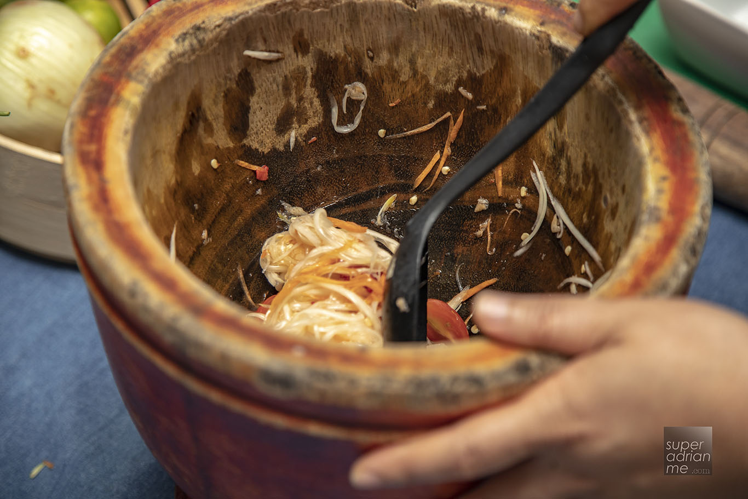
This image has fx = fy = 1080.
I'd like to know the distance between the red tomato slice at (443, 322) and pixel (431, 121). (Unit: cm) Roughly 9.2 cm.
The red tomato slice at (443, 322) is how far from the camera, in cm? Roughly 44.9 cm.
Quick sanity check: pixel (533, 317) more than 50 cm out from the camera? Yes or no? No.
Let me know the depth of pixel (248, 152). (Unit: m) Roughly 0.462 m.
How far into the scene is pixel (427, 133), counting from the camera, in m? Roughly 0.480 m.
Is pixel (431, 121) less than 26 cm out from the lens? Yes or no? No.
